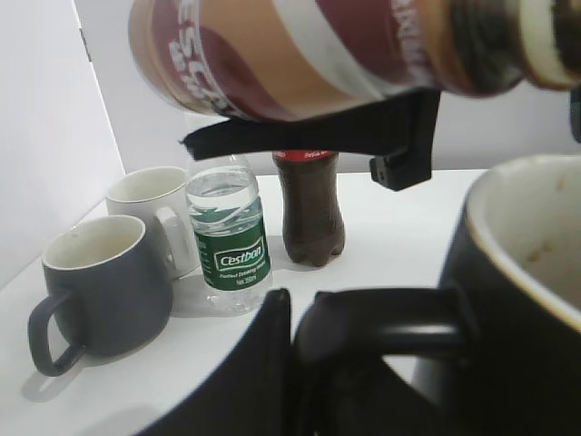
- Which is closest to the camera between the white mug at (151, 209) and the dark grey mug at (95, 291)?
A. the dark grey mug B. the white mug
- A.
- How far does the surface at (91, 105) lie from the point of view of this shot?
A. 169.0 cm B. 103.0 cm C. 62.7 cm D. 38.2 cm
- C.
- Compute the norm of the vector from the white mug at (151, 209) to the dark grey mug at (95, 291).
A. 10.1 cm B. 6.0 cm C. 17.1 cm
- A.
